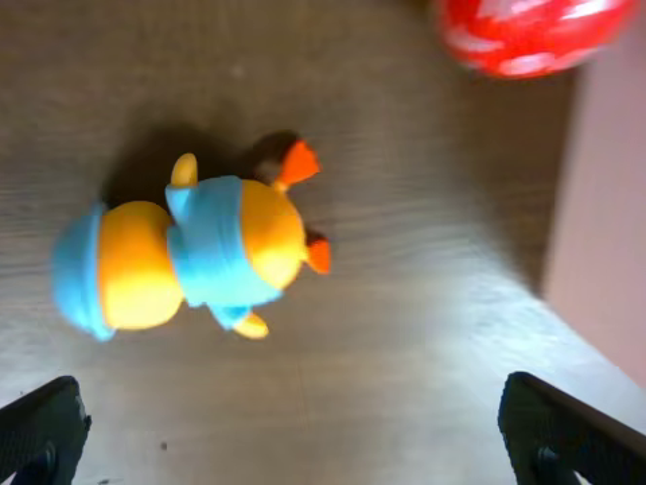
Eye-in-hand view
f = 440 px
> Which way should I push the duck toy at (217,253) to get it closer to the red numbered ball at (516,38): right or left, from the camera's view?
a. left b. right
b.
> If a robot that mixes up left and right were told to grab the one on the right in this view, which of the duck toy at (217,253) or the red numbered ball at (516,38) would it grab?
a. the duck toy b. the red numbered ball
a.
